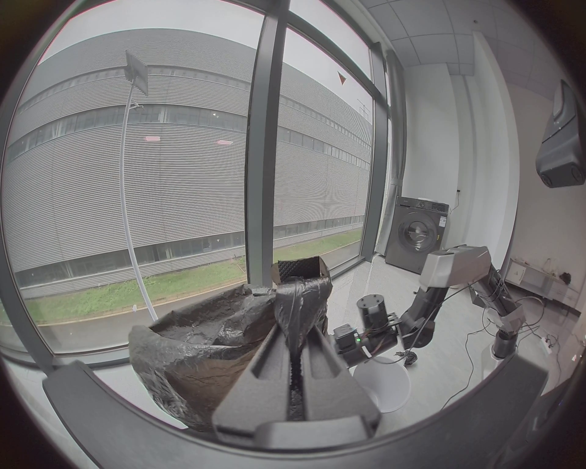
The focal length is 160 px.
distance from camera to point [340, 280]: 1.48 meters
lens-to-point [168, 165] distance: 0.48 meters
point [225, 255]-point [380, 285] closer to camera: point [225, 255]
direct distance point [360, 260]–point [168, 165]: 1.99 meters
distance camera to point [394, 172]: 1.57 meters
